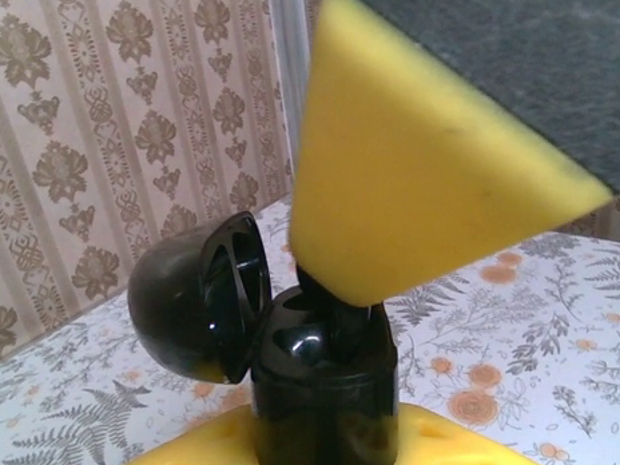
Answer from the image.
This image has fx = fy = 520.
**Question:** How far away does the spot at (x=190, y=111) sit from the point where this was shot? Report lengths in centimeters.
**Answer:** I'd estimate 75.3 cm.

**Question:** Would you say the spot at (x=337, y=337) is behind the spot at (x=102, y=134), depth-wise, from the camera's view?
**Answer:** no

**Question:** The spot at (x=273, y=102) vs the spot at (x=166, y=75): is the first one farther from the camera?
**Answer:** yes

**Question:** camera distance: the spot at (x=194, y=36) less than the spot at (x=445, y=263)?
**Answer:** no

**Question:** I need the actual distance from the spot at (x=445, y=263) to the spot at (x=337, y=337), not the on-screen one. Report lengths in centimeters.
**Answer:** Close to 2.0 cm.

**Question:** What is the distance between the spot at (x=166, y=75) and the spot at (x=190, y=111), measured point to point? Report lengths in centimeters.
**Answer:** Roughly 6.3 cm.

